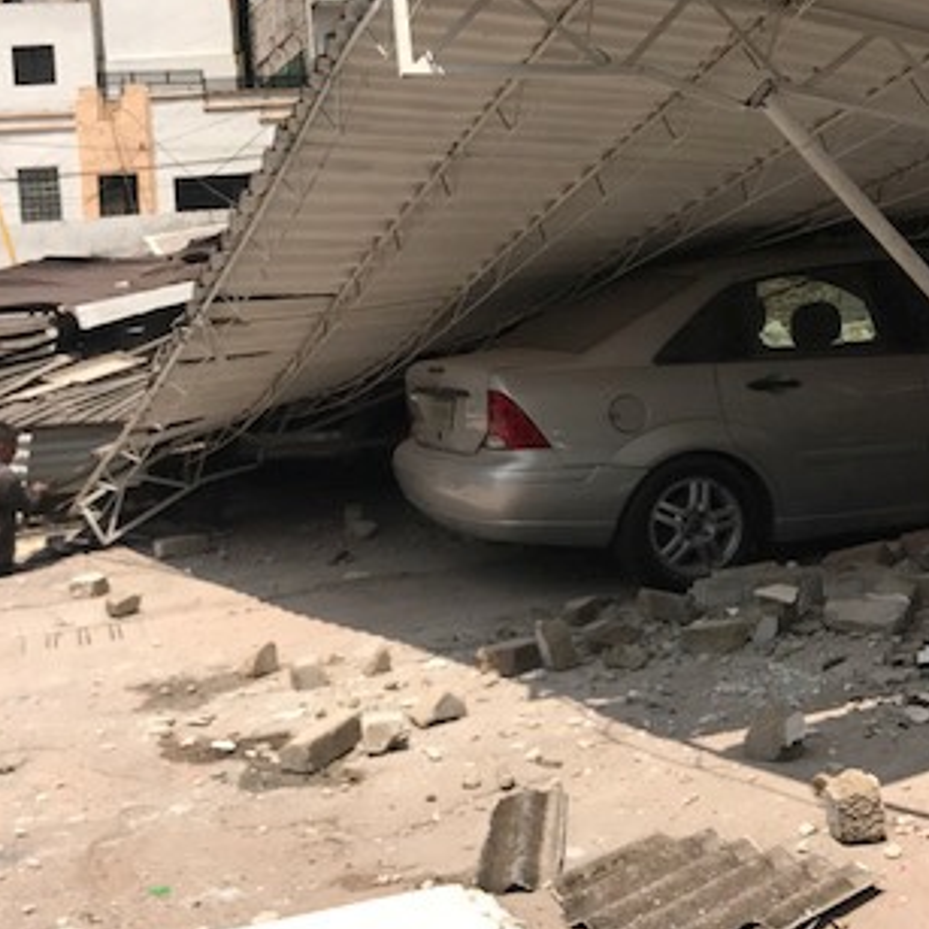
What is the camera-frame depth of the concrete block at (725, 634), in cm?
585.9
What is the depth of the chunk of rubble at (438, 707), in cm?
555.5
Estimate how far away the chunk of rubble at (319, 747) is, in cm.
519.9
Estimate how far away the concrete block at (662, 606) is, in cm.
634.4
